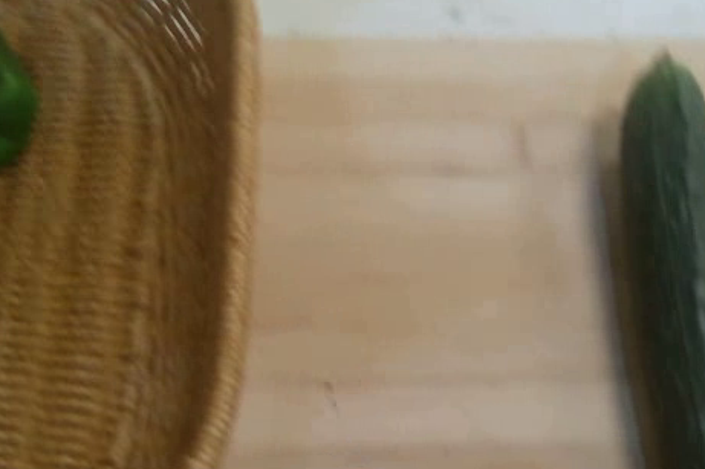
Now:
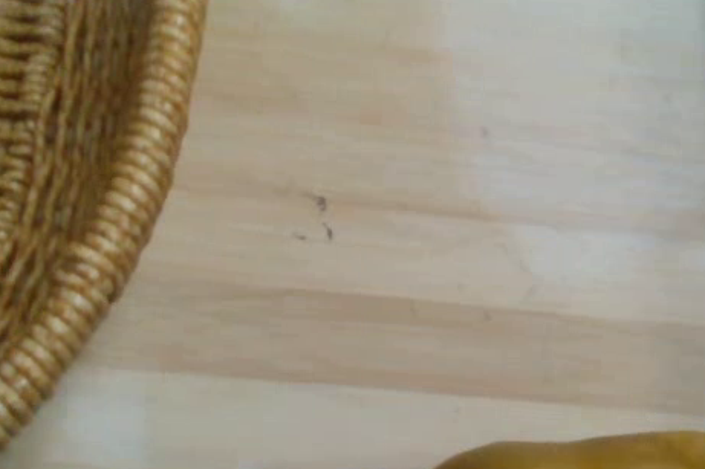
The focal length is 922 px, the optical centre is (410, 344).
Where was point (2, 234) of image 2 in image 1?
[125, 439]
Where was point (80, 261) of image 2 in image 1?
[194, 468]
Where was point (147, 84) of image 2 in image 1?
[221, 360]
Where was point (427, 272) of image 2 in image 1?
[403, 426]
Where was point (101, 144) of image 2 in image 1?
[186, 370]
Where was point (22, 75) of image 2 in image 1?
[131, 330]
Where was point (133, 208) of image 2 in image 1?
[220, 433]
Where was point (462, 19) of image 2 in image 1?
[411, 251]
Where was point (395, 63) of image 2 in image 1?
[369, 287]
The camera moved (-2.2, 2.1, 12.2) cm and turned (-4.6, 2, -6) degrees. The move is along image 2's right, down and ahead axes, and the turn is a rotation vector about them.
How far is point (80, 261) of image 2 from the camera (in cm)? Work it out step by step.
Same point in image 1: (194, 468)
Lens distortion: small
Corrected for the turn = (194, 468) rotated by (4.6, -2, 6) degrees = (153, 369)
Parallax in y = 369 - 261 = 108 px
Pixels from centre = 369 - 344 = 25 px
Depth = (focal length * move down - pixels from centre * move ahead) / parallax = (922 * 2.1 - 25 * 12.2) / 108 = (1936.2 - 305) / 108 = 1631.2 / 108 = 15.1 cm
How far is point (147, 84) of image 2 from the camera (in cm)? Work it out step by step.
Same point in image 1: (221, 360)
Lens distortion: small
Corrected for the turn = (221, 360) rotated by (4.6, -2, 6) degrees = (190, 264)
Parallax in y = 264 - 84 = 180 px
Pixels from centre = 264 - 344 = -80 px
Depth = (focal length * move down - pixels from centre * move ahead) / parallax = (922 * 2.1 - (-80) * 12.2) / 180 = (1936.2 - (-976)) / 180 = 2912.2 / 180 = 16.2 cm
